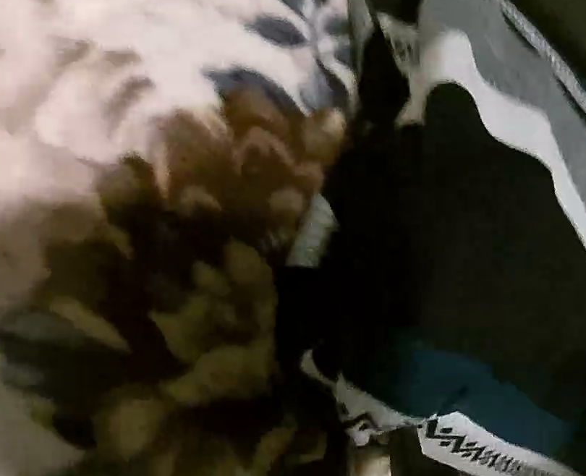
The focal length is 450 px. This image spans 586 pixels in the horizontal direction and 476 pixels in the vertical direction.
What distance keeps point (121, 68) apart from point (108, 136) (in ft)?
0.096

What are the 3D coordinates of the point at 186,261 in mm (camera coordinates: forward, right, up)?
(156, -38, -8)

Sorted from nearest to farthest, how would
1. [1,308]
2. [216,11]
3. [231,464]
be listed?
[1,308] → [231,464] → [216,11]

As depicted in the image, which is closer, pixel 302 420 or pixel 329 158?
pixel 302 420

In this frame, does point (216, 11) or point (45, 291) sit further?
point (216, 11)

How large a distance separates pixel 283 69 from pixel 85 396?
162 mm

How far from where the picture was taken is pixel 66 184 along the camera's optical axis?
0.137 m

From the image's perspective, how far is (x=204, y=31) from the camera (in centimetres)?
18.0

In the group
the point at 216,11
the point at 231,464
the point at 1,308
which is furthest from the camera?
the point at 216,11

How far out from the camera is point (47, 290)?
126mm

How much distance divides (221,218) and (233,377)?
5.9 centimetres

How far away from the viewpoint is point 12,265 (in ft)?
0.398

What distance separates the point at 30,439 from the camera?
11.2 cm

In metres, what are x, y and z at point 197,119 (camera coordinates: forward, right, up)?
(0.170, -0.039, 0.048)

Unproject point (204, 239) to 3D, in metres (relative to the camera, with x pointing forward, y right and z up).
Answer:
(0.162, -0.033, 0.000)

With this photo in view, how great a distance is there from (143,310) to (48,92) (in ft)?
0.286

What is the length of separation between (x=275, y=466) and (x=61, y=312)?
0.096m

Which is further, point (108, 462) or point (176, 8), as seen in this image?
point (176, 8)

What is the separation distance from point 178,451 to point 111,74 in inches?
5.43

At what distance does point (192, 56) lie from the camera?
0.174 metres

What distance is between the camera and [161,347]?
0.144 metres

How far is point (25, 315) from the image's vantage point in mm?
121

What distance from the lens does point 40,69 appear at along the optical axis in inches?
5.41
